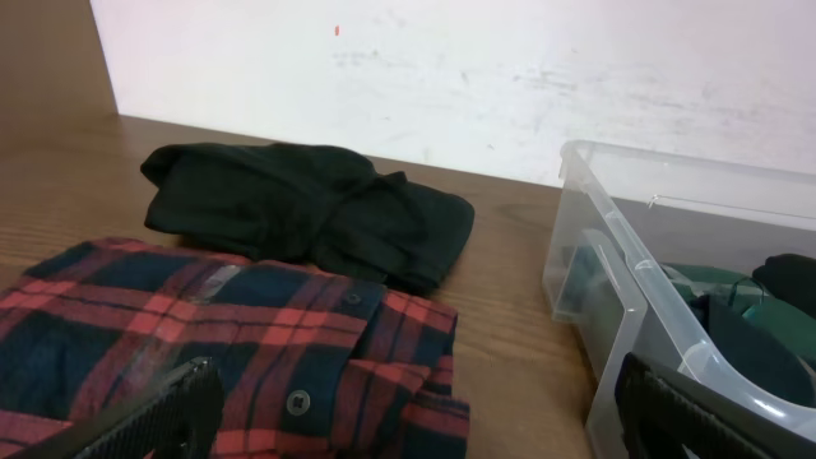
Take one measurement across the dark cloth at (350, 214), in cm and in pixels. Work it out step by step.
Actual size ≈ 32.0 cm
Edge pixels: (142, 172), (465, 238)
Size in the image = sqrt((465 - 142)^2 + (238 - 172)^2) = 330 px
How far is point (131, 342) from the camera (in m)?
0.22
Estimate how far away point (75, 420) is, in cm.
19.5
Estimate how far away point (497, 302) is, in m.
0.38
